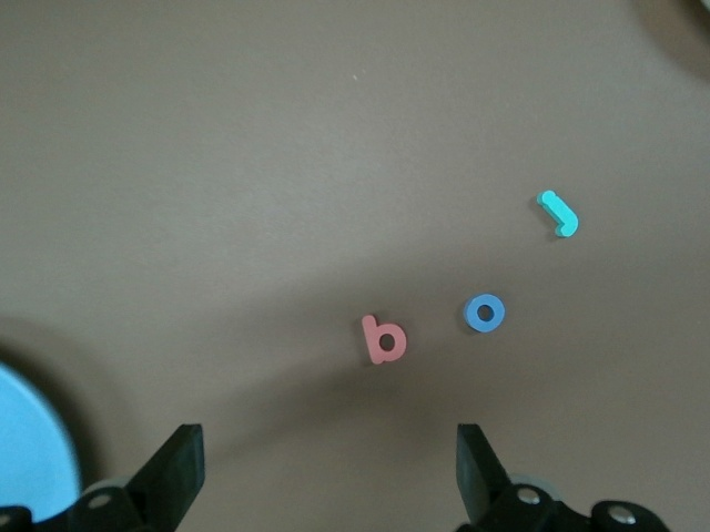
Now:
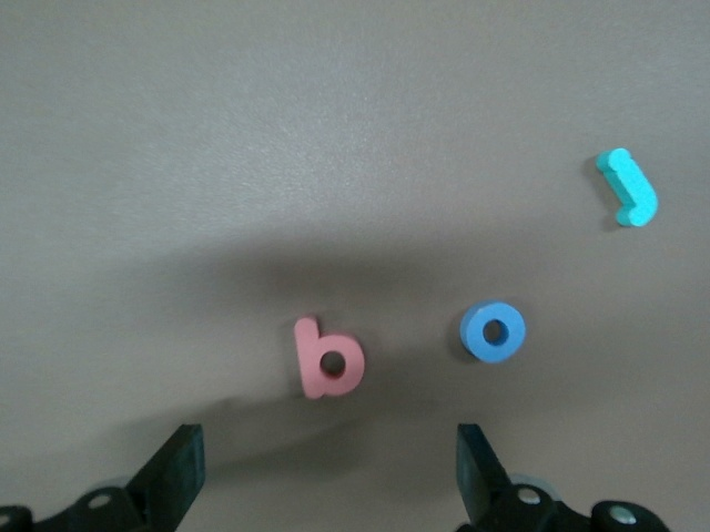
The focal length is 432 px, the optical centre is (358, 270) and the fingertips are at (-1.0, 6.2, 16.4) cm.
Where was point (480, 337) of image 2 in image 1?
[476, 317]
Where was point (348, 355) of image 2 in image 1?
[396, 335]
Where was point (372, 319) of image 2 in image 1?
[408, 313]
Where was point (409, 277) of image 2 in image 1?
[428, 284]
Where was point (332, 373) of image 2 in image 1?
[387, 348]
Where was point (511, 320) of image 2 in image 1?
[495, 304]
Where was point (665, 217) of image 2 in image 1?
[584, 229]
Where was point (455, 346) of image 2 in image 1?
[461, 324]
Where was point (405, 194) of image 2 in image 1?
[419, 234]
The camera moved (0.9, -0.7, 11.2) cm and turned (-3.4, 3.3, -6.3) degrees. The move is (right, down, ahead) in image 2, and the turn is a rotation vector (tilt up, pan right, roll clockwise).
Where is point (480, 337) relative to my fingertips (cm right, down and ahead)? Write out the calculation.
Same point in image 1: (476, 317)
Lens distortion: small
Without the rotation = (476, 317) rotated by (3.4, -3.3, 6.3) degrees = (445, 302)
Disparity in x = 445 − 480 = -35 px
Pixels from centre = 445 − 358 = 87 px
Depth = (focal length × move right − pixels from centre × move ahead) ÷ disparity = (432 × 0.9 − 87 × 11.2) ÷ (-35) = (388.8 − 974.4) ÷ (-35) = -585.6 ÷ (-35) = 16.7 cm
Right of the camera = (x − centre x) × depth ÷ focal length = (480 − 358) × 16.7 ÷ 432 = 4.7 cm
Down from the camera = (y − centre y) × depth ÷ focal length = (337 − 270) × 16.7 ÷ 432 = 2.6 cm
From the fingertips = (right, down, depth) − fingertips = (4.7, 2.6, 16.7) − (-1.0, 6.2, 16.4) = (5.7, -3.6, 0.3) cm
Would the fingertips close on that exact spot? no
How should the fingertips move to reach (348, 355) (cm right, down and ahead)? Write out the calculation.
Same point in image 1: (396, 335)
Lens distortion: small
Without the rotation = (396, 335) rotated by (3.4, -3.3, 6.3) degrees = (365, 311)
Disparity in y = 311 − 355 = -44 px
Pixels from centre = 311 − 270 = 41 px
Depth = (focal length × move down − pixels from centre × move ahead) ÷ disparity = (432 × (-0.7) − 41 × 11.2) ÷ (-44) = (-302.4 − 459.2) ÷ (-44) = -761.6 ÷ (-44) = 17.3 cm
Right of the camera = (x − centre x) × depth ÷ focal length = (348 − 358) × 17.3 ÷ 432 = -0.4 cm
Down from the camera = (y − centre y) × depth ÷ focal length = (355 − 270) × 17.3 ÷ 432 = 3.4 cm
From the fingertips = (right, down, depth) − fingertips = (-0.4, 3.4, 17.3) − (-1.0, 6.2, 16.4) = (0.6, -2.8, 0.9) cm
Would the fingertips close on that exact spot? no
